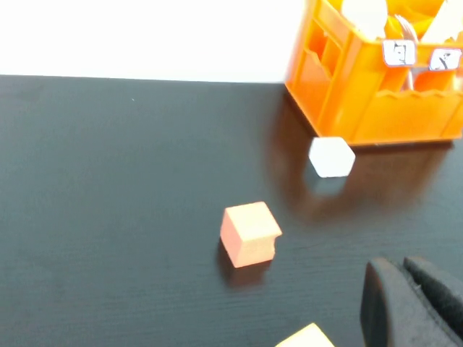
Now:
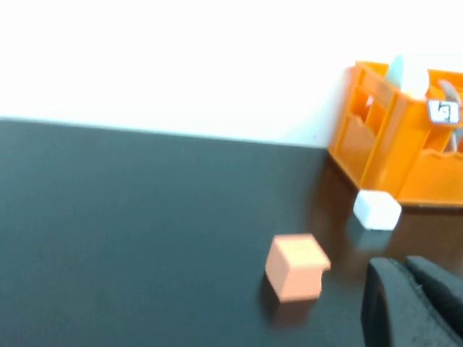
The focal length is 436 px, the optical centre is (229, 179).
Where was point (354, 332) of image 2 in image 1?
[305, 292]
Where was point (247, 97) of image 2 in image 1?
[196, 35]
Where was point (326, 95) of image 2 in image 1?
[281, 27]
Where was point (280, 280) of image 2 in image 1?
[234, 250]
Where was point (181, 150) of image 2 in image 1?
[130, 100]
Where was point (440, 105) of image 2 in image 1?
[396, 46]
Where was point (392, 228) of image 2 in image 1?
[347, 174]
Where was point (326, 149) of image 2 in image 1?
[284, 83]
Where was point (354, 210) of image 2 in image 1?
[310, 157]
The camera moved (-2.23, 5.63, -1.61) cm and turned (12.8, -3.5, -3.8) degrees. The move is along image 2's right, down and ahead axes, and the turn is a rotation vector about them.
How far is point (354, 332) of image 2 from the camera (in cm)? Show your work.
Same point in image 1: (305, 292)
Lens distortion: small
Corrected for the turn = (305, 292) rotated by (-12.8, 3.5, 3.8) degrees = (329, 413)
Shift in y = 413 - 332 = 81 px
Pixels from centre = 413 - 179 = 234 px
Depth = (focal length * move down - pixels from centre * move ahead) / shift = (436 * 5.63 - 234 * (-1.61)) / 81 = (2454.68 - (-376.74)) / 81 = 2831.42 / 81 = 35.0 cm
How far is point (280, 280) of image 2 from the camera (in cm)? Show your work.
Same point in image 1: (234, 250)
Lens distortion: small
Corrected for the turn = (234, 250) rotated by (-12.8, 3.5, 3.8) degrees = (254, 357)
Shift in y = 357 - 280 = 77 px
Pixels from centre = 357 - 179 = 178 px
Depth = (focal length * move down - pixels from centre * move ahead) / shift = (436 * 5.63 - 178 * (-1.61)) / 77 = (2454.68 - (-286.58)) / 77 = 2741.26 / 77 = 35.6 cm
